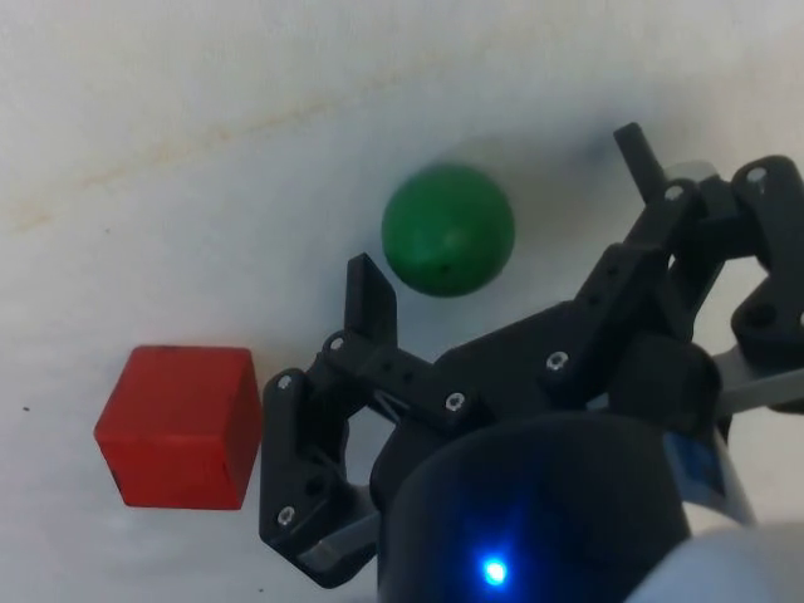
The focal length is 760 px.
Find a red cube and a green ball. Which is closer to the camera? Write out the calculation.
Red cube: at (181, 427), depth ≈ 29.3 cm
Green ball: at (447, 229), depth ≈ 23.2 cm
Comparison: 23.2 < 29.3
Answer: green ball
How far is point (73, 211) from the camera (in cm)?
28.4
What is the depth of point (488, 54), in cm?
23.4
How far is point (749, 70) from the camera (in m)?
0.233
